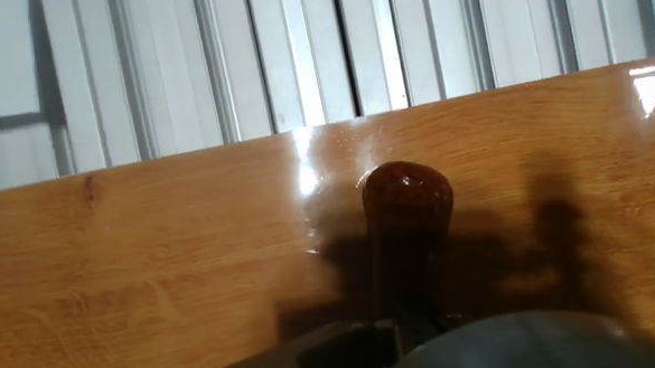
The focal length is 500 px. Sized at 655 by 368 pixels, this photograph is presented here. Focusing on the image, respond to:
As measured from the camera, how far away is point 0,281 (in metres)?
0.308

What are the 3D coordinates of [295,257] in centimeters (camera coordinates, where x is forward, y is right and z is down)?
(30.5, -2.0, 4.5)

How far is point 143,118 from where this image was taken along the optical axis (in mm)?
311

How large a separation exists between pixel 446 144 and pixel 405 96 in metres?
0.038

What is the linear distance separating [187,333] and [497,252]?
0.192 metres

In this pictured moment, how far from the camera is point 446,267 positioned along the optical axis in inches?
11.90

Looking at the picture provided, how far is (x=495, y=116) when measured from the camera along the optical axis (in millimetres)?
304

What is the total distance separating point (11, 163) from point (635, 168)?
37.6 centimetres

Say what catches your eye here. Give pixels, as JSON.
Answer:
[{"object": "knob", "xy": [406, 200]}]

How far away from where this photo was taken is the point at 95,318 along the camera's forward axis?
0.306 metres

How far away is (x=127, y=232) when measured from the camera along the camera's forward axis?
307 millimetres

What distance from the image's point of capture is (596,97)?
303 mm

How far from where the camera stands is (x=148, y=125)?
311 mm

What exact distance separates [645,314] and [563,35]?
6.81 inches

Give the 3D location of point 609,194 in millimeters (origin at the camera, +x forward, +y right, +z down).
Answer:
(301, 167, 6)
